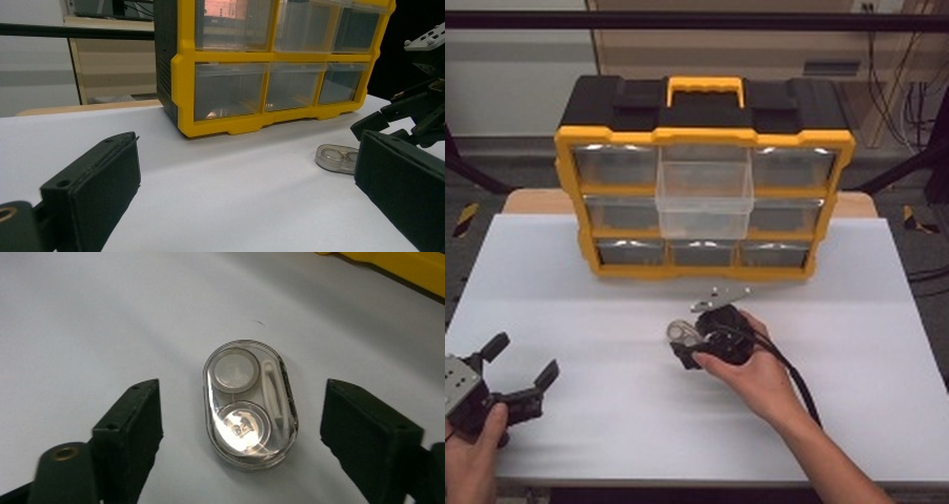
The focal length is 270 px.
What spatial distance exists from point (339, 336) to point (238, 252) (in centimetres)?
9.7

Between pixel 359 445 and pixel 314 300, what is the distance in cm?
11.6

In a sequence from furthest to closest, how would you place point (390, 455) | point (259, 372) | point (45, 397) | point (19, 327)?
point (19, 327), point (45, 397), point (259, 372), point (390, 455)

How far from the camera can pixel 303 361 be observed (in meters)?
0.149

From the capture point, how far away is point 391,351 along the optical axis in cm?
14.8

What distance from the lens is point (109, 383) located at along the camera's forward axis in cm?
15.0

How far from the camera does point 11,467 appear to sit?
130 millimetres

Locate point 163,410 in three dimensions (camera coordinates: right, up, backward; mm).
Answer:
(-31, -17, -140)

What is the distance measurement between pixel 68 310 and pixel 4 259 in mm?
91

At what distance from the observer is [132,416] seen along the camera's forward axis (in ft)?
0.230

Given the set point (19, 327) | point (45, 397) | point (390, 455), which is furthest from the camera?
point (19, 327)

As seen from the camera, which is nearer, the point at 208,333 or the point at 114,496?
the point at 114,496

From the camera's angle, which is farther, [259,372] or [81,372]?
[81,372]

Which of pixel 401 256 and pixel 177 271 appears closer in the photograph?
pixel 401 256

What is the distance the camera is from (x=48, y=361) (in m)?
0.161

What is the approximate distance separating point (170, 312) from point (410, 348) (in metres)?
0.141

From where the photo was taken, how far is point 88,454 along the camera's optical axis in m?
0.063

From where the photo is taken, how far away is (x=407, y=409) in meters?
0.131

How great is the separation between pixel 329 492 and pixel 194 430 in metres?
0.067

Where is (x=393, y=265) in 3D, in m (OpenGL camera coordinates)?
(0.101, 0.066, -0.160)

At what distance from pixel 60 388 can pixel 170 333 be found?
0.232ft

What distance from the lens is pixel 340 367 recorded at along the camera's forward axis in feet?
0.476

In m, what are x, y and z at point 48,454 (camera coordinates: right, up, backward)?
(-0.041, -0.018, -0.063)
